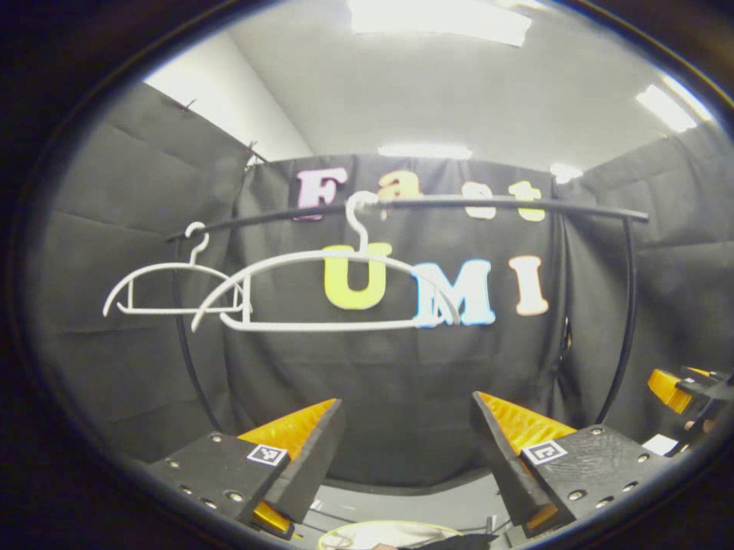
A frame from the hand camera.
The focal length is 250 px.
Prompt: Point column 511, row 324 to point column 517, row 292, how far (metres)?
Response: Approx. 0.174 m

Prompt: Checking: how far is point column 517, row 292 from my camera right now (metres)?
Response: Approx. 0.993 m

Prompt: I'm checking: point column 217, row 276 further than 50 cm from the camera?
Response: Yes

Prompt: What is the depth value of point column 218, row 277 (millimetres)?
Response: Approx. 1068 mm

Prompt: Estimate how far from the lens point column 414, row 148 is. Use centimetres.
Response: Approx. 268.7 cm

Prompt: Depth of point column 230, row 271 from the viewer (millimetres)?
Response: Approx. 1090 mm

